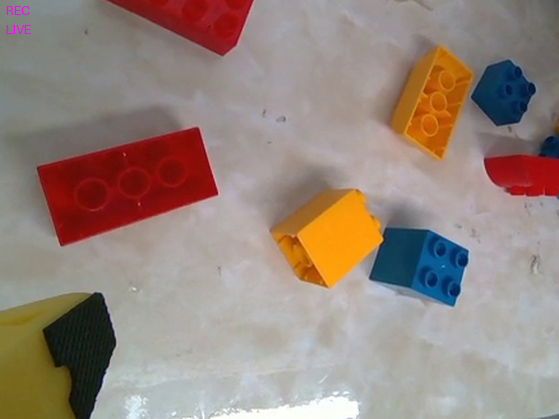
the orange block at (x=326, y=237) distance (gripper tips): 0.144 metres
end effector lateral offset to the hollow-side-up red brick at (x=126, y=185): Left: 0.091 metres
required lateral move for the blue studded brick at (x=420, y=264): Right
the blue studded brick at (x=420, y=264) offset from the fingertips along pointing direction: 0.133 metres
